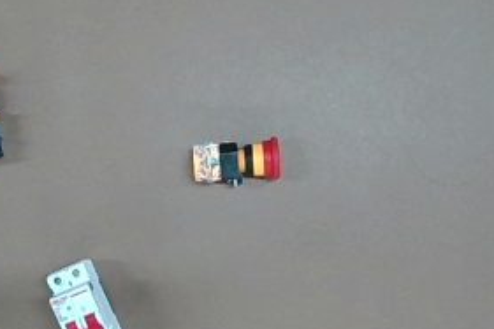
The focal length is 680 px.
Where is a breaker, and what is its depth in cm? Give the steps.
Position in the image: (85, 310)
Edge pixels: (57, 320), (107, 298)
Size in the image = sqrt((107 - 57)**2 + (320 - 298)**2) = 55 px
Actual size ~ 4.7 cm
Depth = focal length * actual size / size in the image = 680 * 4.7 / 55 = 58.1 cm
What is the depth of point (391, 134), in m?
0.625
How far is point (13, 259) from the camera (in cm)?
63.3
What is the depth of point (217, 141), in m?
0.625
